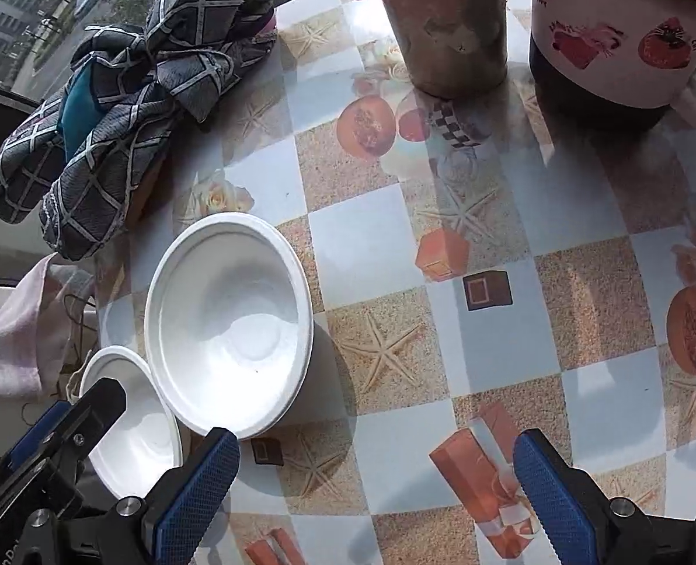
How far into the scene is the spot at pixel x=484, y=132, counting from the camera?
A. 6.6 cm B. 34.4 cm C. 19.8 cm D. 11.4 cm
Answer: C
Checking: how far is the spot at pixel x=484, y=132 from the spot at pixel x=306, y=52?
A. 16.5 cm B. 3.9 cm C. 8.0 cm
Answer: A
Of the two, the spot at pixel x=306, y=52 and the spot at pixel x=635, y=199, which is closest to the camera?
A. the spot at pixel x=306, y=52 B. the spot at pixel x=635, y=199
Answer: B
How far off is the spot at pixel x=328, y=125 from whoever took this picture?
A. 23.8 cm B. 12.5 cm
Answer: A
Estimate depth: the spot at pixel x=293, y=51.
A. 11.9 cm B. 26.0 cm C. 56.9 cm
Answer: B
What's the z-distance of the spot at pixel x=591, y=99 from the camera?
A. 14.5 cm B. 26.3 cm C. 47.7 cm
Answer: A
Tell me the distance between the camera and the spot at pixel x=614, y=417.
A. 9.3 cm B. 23.5 cm C. 14.8 cm
Answer: C
How far apart, point to point, are the spot at pixel x=635, y=199 and the spot at pixel x=293, y=51?
A. 18.9 cm B. 40.6 cm C. 27.7 cm
Answer: C
